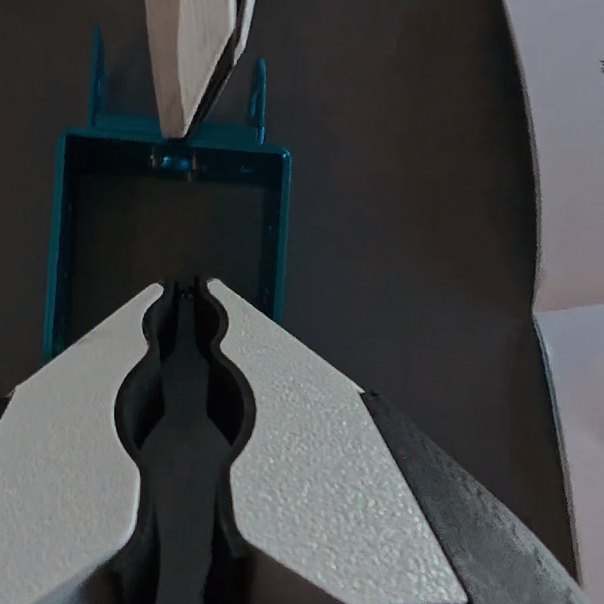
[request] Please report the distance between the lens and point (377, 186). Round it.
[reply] 7 inches.
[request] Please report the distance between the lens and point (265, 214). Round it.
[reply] 6 inches.
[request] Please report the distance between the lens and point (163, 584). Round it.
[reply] 6 inches.
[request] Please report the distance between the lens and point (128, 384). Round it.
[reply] 4 inches.
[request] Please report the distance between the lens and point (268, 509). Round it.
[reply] 3 inches.
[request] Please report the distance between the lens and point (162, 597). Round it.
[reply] 6 inches.
